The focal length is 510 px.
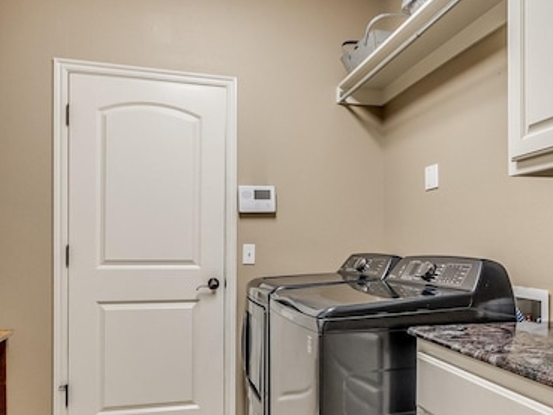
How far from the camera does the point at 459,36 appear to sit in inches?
85.6

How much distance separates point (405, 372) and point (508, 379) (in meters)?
0.52

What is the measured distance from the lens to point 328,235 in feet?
9.71

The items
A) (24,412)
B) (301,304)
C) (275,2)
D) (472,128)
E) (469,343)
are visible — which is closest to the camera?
(469,343)

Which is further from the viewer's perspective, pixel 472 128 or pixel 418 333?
pixel 472 128

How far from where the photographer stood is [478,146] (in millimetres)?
2093

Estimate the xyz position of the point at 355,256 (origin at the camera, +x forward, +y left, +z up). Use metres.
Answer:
(2.82, -0.45, -0.28)

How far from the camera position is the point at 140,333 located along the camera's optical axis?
270 cm

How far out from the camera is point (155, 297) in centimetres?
273

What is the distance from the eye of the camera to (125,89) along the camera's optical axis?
9.23ft

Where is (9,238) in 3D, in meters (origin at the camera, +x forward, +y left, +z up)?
(2.61, 1.31, -0.17)

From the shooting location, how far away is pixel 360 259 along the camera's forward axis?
108 inches

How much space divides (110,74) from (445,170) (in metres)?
1.79

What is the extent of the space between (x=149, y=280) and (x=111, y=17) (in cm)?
139

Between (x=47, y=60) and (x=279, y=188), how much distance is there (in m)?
1.34

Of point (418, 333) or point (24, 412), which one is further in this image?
point (24, 412)

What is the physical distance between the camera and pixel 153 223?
2.77 meters

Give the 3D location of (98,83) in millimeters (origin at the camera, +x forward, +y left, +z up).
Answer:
(2786, 914, 633)

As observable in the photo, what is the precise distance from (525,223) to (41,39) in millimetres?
2462

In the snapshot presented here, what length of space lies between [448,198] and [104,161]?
177cm

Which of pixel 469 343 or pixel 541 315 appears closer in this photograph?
pixel 469 343

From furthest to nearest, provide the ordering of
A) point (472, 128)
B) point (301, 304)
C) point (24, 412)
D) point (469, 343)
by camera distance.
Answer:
point (24, 412) → point (472, 128) → point (301, 304) → point (469, 343)

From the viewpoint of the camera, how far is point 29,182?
2665 millimetres
